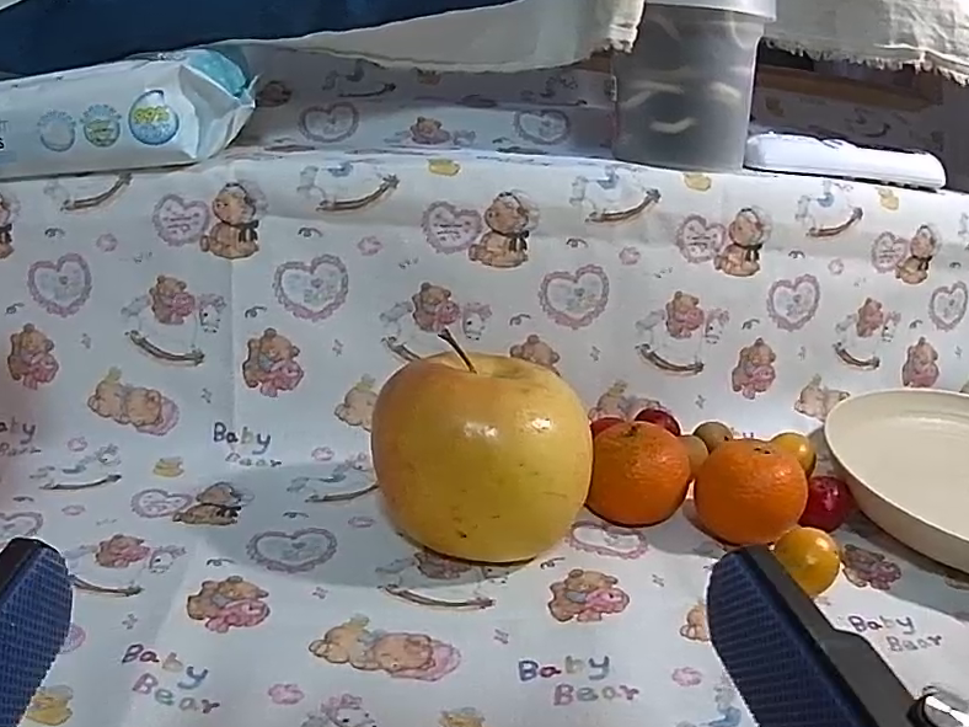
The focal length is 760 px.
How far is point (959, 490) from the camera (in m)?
0.30
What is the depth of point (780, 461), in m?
0.28
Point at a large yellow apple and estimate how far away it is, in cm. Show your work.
Location: (480, 440)
Edge pixels: (372, 447), (591, 467)
Size in pixels = sqrt((591 - 372)**2 + (467 - 447)**2) = 220 px
Actual size ~ 8.5 cm
Distance from the camera = focal length * actual size / size in pixels = 760 * 8.5 / 220 = 29.4 cm
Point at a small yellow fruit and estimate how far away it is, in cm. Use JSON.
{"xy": [807, 551], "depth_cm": 24.5}
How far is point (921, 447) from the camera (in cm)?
34.0
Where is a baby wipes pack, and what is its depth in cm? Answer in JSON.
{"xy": [138, 113], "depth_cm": 33.2}
